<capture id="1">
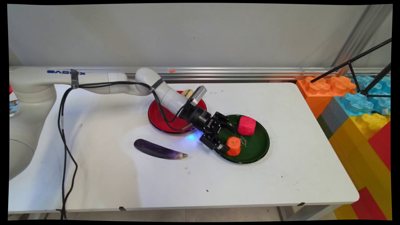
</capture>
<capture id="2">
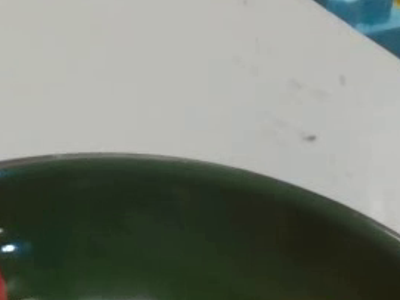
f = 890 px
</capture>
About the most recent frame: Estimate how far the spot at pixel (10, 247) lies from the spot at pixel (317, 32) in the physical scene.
About 24.8 cm apart.
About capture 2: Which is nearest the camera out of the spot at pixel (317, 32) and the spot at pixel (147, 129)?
The spot at pixel (147, 129), I think.
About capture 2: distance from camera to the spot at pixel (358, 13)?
Maybe 108.8 cm.
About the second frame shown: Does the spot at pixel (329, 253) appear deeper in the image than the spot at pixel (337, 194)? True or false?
False
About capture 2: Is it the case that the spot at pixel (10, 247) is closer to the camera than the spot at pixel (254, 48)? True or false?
True
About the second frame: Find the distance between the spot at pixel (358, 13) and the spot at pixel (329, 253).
They're about 84.2 cm apart.
